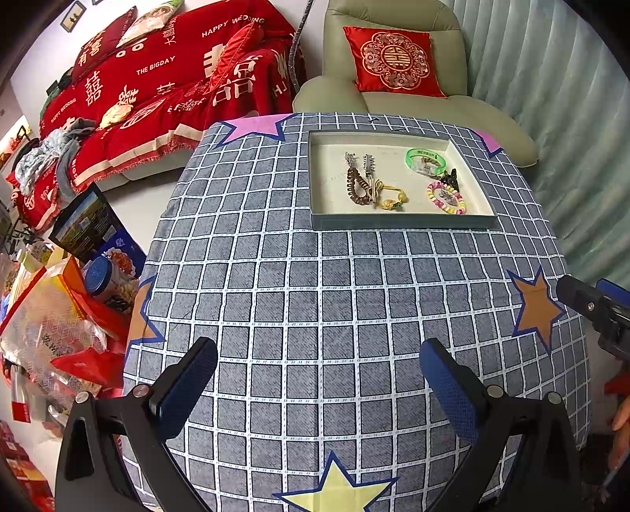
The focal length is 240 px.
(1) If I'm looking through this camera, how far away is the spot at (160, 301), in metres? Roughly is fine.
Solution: It's about 0.28 m away.
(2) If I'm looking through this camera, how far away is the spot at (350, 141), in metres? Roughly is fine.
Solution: It's about 0.41 m away.
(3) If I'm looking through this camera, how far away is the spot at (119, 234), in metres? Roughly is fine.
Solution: It's about 0.45 m away.
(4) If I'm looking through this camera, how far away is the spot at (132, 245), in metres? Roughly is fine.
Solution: It's about 0.49 m away.
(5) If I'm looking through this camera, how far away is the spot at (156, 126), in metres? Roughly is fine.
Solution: It's about 0.77 m away.
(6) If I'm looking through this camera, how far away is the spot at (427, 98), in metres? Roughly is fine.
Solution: It's about 0.76 m away.
